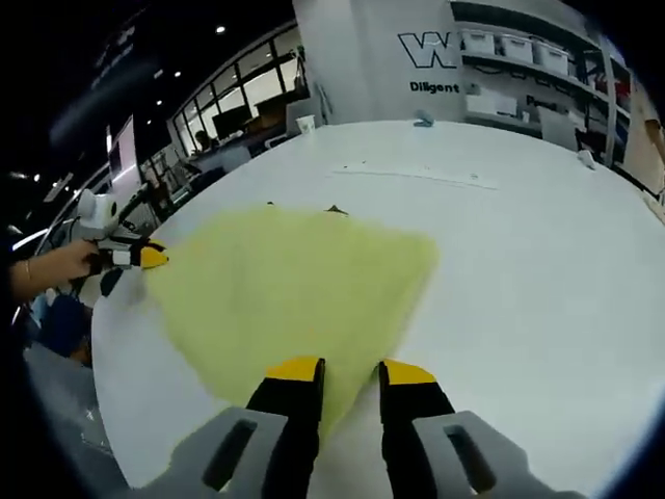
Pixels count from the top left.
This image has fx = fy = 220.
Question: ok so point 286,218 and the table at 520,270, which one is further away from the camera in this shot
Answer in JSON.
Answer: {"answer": "point 286,218"}

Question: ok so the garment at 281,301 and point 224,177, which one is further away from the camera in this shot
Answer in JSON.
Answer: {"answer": "point 224,177"}

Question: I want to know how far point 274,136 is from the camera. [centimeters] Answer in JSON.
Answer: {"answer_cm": 195.5}

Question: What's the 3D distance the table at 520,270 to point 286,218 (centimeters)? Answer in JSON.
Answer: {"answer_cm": 27.0}

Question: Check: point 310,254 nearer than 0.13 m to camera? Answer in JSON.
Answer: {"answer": false}

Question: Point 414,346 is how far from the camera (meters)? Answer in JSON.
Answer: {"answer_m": 0.131}

